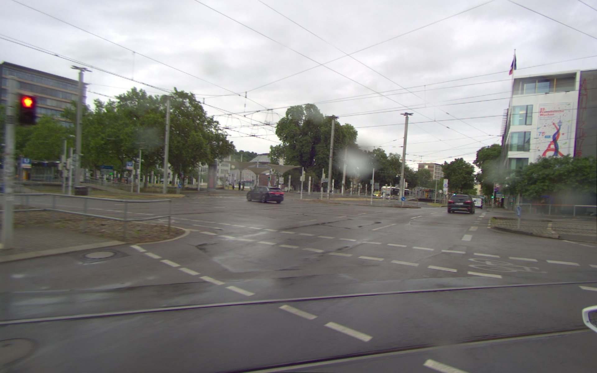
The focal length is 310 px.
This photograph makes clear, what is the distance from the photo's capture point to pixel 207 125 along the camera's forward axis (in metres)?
51.0

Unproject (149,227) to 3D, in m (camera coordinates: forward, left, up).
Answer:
(9.57, 4.72, -1.17)

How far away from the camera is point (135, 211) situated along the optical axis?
14401 millimetres

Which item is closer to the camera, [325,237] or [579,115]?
[325,237]

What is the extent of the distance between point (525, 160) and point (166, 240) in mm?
42972

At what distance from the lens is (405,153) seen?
1554 inches

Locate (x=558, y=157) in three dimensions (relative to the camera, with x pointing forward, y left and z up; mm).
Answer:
(30814, -25984, 2994)

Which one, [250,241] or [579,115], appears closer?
[250,241]

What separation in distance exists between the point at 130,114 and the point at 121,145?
5.73 meters

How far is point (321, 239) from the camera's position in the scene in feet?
27.9

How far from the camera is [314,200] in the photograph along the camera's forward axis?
3440 cm

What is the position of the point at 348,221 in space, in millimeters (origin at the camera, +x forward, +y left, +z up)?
(13606, -2101, -1402)

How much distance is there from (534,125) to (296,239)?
41045 mm

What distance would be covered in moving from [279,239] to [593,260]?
7.05 metres

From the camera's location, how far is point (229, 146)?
49.1 m

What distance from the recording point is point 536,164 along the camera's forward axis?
30900mm

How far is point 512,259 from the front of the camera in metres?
6.69

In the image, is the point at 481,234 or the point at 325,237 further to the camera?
the point at 481,234

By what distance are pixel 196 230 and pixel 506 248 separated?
28.0ft

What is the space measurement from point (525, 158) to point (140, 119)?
168 ft

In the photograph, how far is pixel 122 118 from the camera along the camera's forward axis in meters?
44.0

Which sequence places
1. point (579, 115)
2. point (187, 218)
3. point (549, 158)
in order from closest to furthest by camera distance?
point (187, 218) < point (549, 158) < point (579, 115)

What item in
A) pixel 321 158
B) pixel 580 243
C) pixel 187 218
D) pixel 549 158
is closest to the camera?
pixel 580 243
